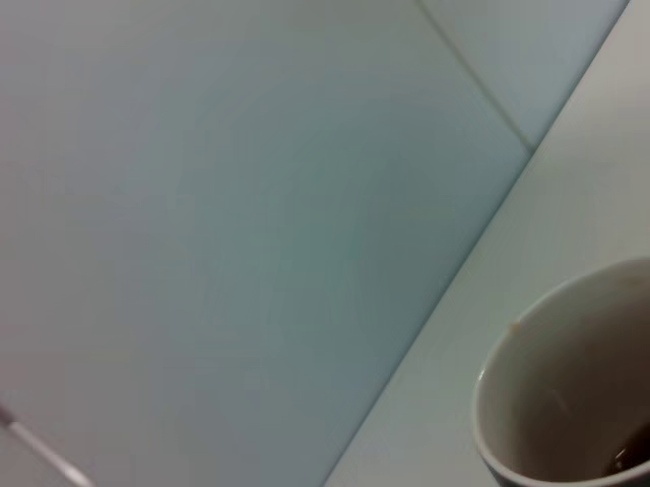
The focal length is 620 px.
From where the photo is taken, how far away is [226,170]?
376 mm

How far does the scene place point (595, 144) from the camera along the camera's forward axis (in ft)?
1.49

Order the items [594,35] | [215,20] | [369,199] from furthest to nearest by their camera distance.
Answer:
[594,35], [369,199], [215,20]

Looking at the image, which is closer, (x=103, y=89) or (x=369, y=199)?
(x=103, y=89)

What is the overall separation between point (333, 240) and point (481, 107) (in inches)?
7.35

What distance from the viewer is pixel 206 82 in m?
0.38

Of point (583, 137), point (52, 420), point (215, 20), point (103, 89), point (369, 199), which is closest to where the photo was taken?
point (52, 420)

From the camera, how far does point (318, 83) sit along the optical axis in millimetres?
420

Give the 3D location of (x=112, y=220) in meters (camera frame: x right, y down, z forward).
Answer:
(-0.112, -0.014, 0.337)

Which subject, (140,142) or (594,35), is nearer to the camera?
(140,142)

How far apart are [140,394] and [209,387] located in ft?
0.13

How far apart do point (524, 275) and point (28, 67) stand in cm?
31.1

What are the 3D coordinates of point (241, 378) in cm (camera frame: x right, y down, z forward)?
(-4.5, 7.7, 36.1)

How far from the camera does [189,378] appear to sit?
0.35m

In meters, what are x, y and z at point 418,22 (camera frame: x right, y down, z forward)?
(0.077, -0.171, 0.477)

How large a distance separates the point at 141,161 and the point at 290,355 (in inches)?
5.68

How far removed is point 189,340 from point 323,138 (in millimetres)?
161

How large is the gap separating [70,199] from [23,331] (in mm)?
71

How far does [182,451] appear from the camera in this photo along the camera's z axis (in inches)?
13.29

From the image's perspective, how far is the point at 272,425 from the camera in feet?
1.20

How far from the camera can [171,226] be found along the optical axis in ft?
1.16

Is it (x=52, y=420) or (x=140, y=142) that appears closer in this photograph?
(x=52, y=420)

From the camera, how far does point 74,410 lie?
0.31 m
